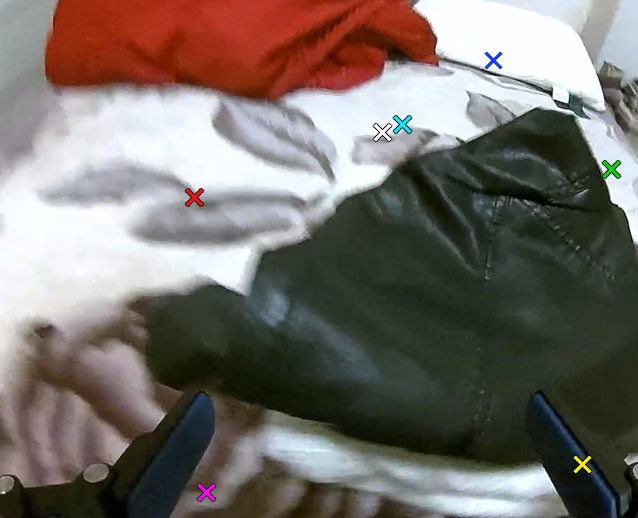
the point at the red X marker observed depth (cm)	44
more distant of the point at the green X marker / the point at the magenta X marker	point at the green X marker
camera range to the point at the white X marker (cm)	58
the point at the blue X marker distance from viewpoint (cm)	81
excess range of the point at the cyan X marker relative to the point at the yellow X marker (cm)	54
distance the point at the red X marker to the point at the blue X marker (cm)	81
